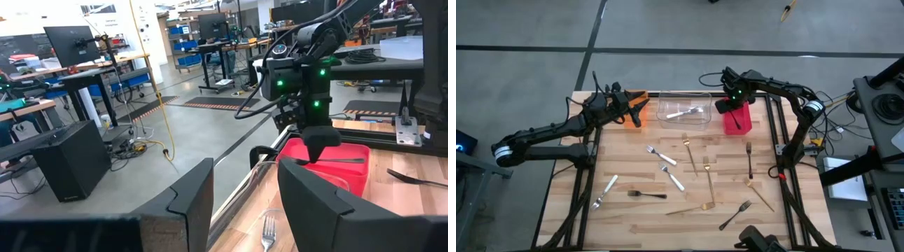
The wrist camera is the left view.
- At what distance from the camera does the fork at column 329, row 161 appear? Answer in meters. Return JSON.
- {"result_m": 0.560}
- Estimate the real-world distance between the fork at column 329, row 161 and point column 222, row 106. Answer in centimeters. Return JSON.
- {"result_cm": 320.7}
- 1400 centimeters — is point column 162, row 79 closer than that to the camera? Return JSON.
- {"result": true}
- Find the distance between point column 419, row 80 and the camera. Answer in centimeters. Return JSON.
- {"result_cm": 77.6}
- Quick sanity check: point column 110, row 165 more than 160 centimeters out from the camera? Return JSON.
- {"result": true}
